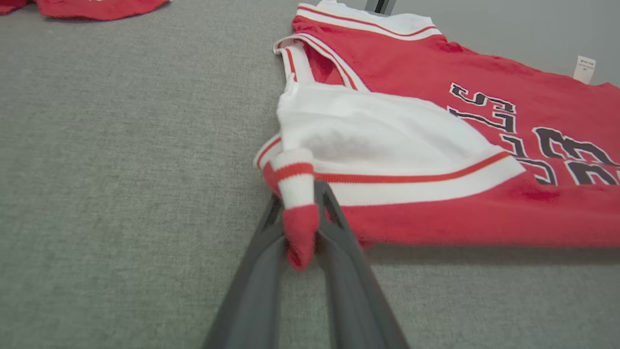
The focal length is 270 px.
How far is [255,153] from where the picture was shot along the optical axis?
154 millimetres

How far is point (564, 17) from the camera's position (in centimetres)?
70.4

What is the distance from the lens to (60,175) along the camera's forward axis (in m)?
0.123

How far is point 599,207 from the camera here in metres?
0.149

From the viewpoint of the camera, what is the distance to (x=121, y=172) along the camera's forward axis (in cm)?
13.1

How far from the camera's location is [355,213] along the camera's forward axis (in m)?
0.113

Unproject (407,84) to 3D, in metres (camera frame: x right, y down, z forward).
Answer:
(0.084, -0.076, 0.227)

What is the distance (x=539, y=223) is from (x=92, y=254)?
0.696 ft

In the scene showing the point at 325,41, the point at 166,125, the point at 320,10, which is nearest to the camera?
the point at 166,125

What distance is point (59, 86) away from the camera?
15.7cm

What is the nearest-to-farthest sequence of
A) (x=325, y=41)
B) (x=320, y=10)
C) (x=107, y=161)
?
(x=107, y=161), (x=325, y=41), (x=320, y=10)

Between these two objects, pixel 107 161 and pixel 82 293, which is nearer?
pixel 82 293

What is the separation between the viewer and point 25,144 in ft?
0.425

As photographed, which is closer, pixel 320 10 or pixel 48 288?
pixel 48 288

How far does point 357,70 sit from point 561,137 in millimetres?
192

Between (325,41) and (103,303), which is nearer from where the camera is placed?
(103,303)

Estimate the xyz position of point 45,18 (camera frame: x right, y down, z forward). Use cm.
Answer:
(-21.2, -12.6, 20.6)

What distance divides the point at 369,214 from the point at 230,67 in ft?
0.503

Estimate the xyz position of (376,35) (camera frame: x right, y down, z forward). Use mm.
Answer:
(67, -140, 271)

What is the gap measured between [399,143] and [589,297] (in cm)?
14.7

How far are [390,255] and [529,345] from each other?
7.9cm

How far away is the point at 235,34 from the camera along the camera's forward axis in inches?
9.37

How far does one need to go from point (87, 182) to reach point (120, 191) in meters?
0.017
